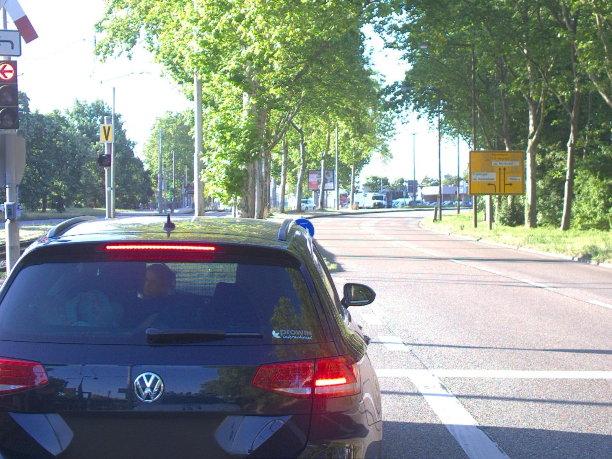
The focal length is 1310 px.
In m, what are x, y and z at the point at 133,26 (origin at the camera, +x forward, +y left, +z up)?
(62.38, 8.22, 9.64)

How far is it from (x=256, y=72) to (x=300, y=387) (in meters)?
36.9

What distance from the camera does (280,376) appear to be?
4.86 m

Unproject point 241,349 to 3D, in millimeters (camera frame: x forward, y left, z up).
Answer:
(4791, 237, -435)

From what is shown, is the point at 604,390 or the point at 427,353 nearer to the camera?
the point at 604,390

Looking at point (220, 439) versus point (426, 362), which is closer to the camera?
point (220, 439)

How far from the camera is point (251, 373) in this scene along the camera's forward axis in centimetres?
478

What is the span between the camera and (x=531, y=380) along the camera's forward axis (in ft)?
37.8

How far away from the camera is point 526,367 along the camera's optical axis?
492 inches

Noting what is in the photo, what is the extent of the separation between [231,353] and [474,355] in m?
8.96

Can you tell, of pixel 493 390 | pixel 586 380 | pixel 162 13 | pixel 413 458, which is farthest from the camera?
pixel 162 13

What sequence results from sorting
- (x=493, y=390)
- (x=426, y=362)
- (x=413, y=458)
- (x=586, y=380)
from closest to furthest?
(x=413, y=458) → (x=493, y=390) → (x=586, y=380) → (x=426, y=362)

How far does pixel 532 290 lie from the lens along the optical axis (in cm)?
2431

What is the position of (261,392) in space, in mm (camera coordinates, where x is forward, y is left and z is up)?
(4731, 160, -584)

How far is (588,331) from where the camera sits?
1629 centimetres

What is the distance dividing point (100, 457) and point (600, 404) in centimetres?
636

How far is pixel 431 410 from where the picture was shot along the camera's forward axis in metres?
9.76

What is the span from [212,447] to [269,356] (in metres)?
0.39

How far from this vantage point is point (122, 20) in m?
64.7

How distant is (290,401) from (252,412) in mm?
169

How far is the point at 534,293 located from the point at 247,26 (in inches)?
801

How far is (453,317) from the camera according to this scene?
1807cm

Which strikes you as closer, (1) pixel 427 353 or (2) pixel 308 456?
(2) pixel 308 456
